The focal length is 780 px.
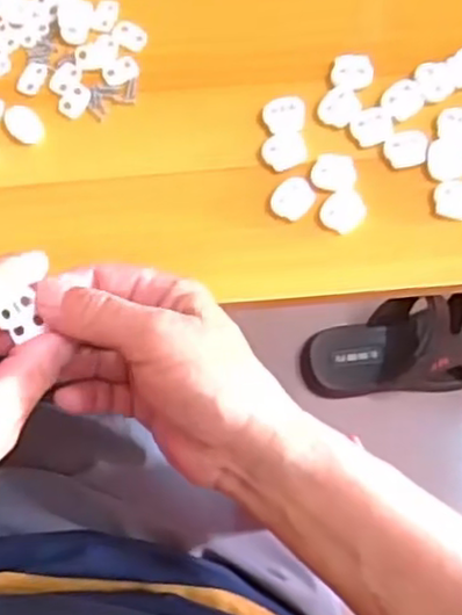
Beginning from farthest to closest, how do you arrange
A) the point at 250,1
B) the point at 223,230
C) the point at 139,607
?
the point at 250,1 > the point at 223,230 > the point at 139,607

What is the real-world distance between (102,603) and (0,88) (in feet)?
0.931

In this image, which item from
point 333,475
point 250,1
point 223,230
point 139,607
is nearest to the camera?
point 333,475

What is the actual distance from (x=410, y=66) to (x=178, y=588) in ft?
1.028

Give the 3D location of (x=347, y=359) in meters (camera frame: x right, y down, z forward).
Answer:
(0.132, 0.063, 0.903)

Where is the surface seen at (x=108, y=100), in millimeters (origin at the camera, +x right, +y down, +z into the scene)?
(-68, -109, 453)

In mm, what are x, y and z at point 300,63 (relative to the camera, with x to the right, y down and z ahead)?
(37, -131, 469)

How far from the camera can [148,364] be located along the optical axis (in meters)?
0.329

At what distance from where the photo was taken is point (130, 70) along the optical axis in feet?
1.509

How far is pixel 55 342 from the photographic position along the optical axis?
1.142ft

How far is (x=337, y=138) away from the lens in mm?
447

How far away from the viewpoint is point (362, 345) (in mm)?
908

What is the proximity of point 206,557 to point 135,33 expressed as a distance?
298mm

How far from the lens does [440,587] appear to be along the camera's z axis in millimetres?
325

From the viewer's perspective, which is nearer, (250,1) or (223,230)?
(223,230)

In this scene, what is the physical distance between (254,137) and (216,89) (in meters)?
0.036

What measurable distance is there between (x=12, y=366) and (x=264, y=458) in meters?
0.115

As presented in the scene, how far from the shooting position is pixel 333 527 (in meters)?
0.330

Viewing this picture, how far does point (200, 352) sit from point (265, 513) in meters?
0.079

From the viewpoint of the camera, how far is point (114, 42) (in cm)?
46.5

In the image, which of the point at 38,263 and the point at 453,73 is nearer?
the point at 38,263

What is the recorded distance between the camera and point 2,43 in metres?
0.462
